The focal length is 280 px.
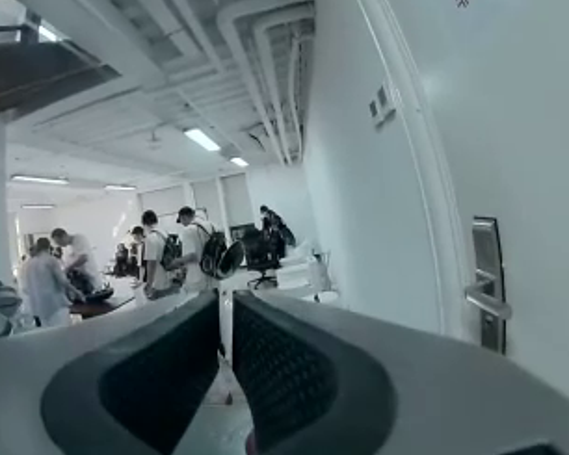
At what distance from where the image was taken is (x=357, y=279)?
221.0cm

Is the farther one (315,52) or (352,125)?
(315,52)

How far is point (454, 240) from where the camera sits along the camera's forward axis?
24.42 inches

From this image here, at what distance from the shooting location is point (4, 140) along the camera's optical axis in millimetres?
1667

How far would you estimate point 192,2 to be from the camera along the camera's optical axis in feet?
4.24

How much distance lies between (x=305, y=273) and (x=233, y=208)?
1783 mm

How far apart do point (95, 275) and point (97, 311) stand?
20.36 inches

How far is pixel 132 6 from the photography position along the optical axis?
117.8 cm

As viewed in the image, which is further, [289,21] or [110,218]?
[110,218]

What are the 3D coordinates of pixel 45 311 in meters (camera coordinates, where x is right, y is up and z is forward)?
(-2.394, -1.040, 2.344)

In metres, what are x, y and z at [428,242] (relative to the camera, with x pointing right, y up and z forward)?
(0.387, -0.051, 0.761)

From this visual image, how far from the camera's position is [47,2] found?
2.329 feet

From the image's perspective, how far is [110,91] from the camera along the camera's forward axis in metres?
1.73

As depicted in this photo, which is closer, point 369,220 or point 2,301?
point 2,301

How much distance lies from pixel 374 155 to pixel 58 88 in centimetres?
234.6

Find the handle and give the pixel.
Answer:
(488, 288)

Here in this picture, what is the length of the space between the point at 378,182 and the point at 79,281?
3.44m

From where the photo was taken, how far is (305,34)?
1419mm
